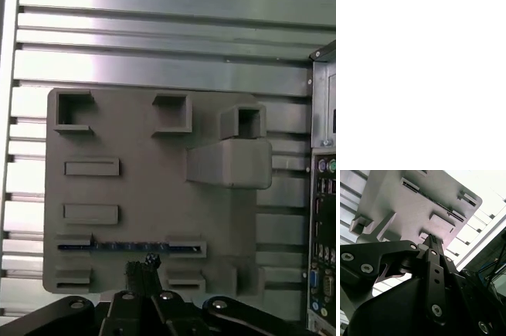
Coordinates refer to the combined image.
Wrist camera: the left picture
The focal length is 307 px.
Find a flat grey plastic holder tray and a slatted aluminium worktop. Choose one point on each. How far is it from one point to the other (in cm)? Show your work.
Flat grey plastic holder tray: at (130, 151), depth ≈ 31.2 cm
Slatted aluminium worktop: at (146, 58), depth ≈ 32.3 cm
Difference in the image plane ≈ 10.0 cm
Depth difference = 32.3 - 31.2 = 1.1 cm
Straight-line distance = √(difference in the image plane² + depth difference²) = √(10.0² + 1.1²) = 10.1 cm
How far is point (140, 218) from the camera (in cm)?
31.1
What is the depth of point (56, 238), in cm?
29.6
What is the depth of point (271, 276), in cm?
32.0
